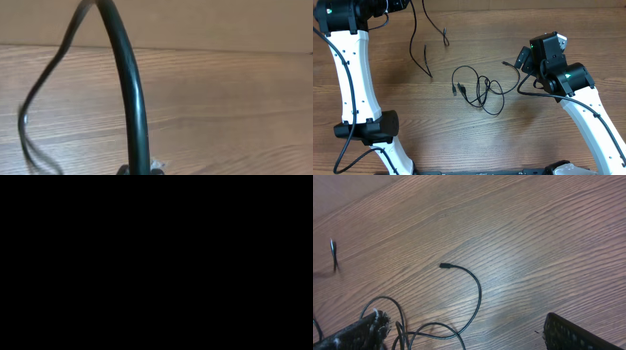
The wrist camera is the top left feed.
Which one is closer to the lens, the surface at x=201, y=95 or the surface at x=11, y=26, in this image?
surface at x=11, y=26

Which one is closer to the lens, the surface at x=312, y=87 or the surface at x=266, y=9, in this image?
surface at x=266, y=9

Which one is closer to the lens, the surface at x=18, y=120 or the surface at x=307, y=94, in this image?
surface at x=18, y=120

